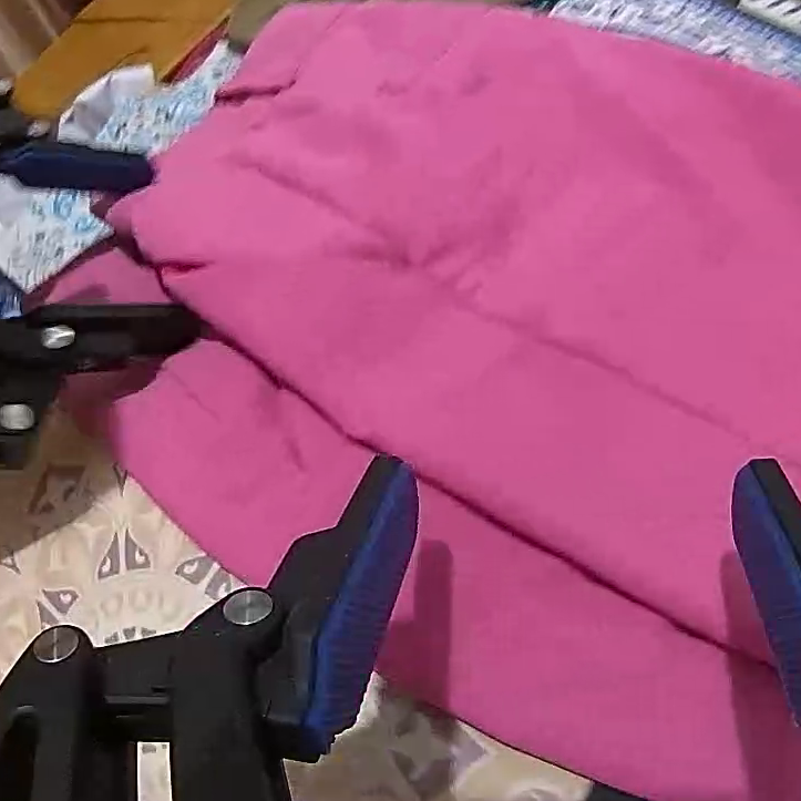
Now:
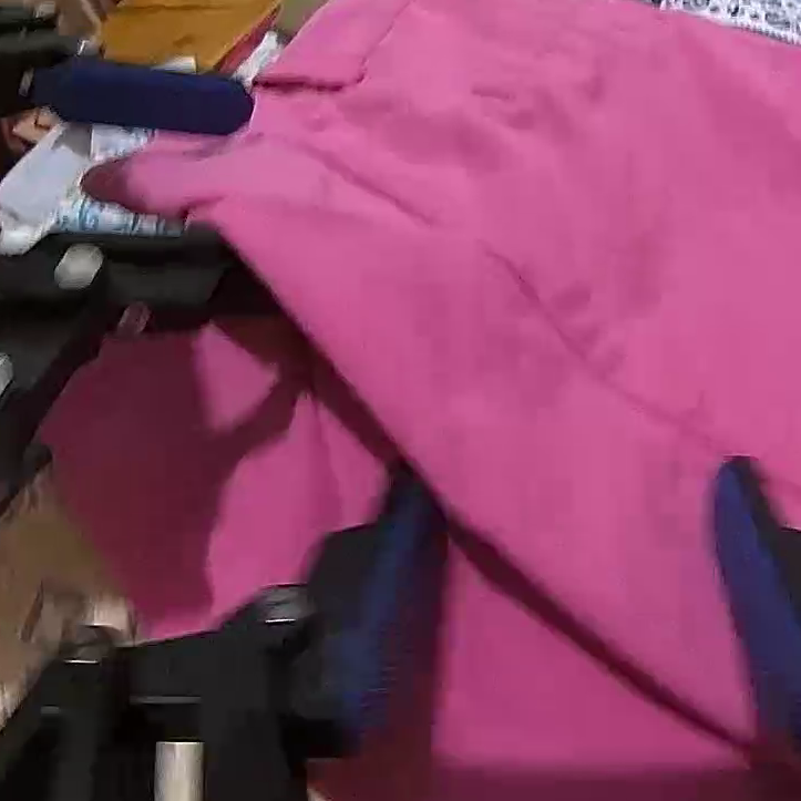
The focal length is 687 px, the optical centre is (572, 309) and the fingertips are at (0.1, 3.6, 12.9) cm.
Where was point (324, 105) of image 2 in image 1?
[263, 109]
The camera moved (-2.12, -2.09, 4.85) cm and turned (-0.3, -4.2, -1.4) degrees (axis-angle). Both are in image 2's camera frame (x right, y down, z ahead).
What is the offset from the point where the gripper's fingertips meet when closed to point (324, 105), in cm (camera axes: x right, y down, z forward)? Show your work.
In image 1: (263, 109)
Lens distortion: too large to triangulate
Depth ≈ 19.2 cm
Right of the camera ≈ -7.5 cm
Down from the camera ≈ -6.2 cm
From the fingertips = (right, down, depth) - fingertips = (-7.5, -6.2, 19.2) - (0.1, 3.6, 12.9) = (-7.6, -9.8, 6.3) cm
Is that point where the fingertips would close? no
